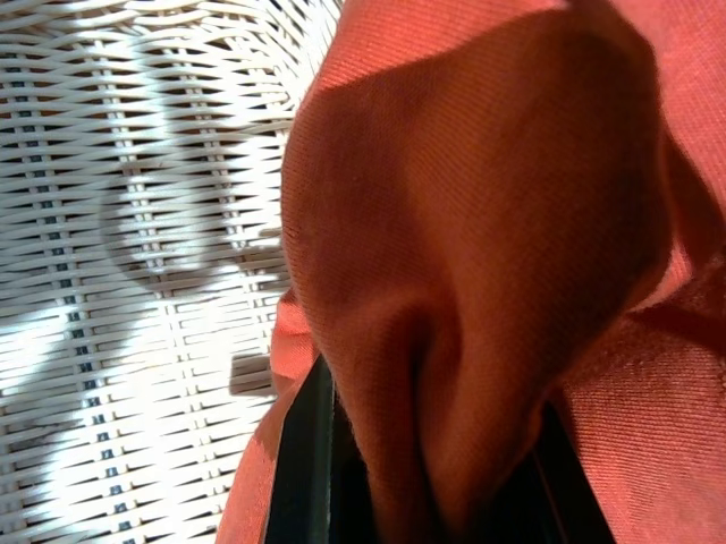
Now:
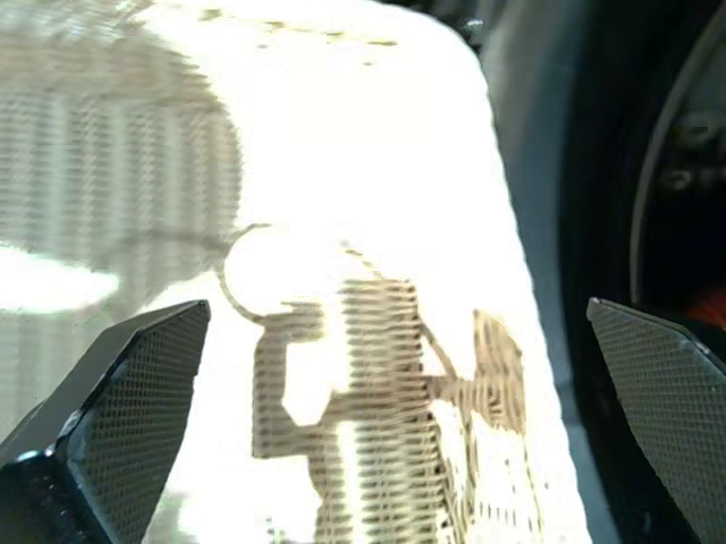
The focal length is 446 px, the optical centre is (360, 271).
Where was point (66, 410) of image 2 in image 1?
on the gripper
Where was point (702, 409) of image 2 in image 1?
on the gripper
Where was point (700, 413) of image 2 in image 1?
on the gripper
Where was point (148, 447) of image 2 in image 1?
on the gripper
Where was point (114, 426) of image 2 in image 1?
on the gripper
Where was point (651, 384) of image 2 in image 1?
on the gripper
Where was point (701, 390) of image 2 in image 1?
on the gripper
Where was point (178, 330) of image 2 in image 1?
on the gripper
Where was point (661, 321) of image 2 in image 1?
on the gripper
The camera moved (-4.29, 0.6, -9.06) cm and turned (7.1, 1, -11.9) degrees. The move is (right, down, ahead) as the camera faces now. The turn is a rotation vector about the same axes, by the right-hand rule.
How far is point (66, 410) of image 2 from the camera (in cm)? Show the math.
Match in image 1: it moves with the camera, so can't triangulate
Estimated depth ≈ 6.2 cm
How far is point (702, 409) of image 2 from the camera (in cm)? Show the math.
Match in image 1: it moves with the camera, so can't triangulate
Estimated depth ≈ 7.4 cm
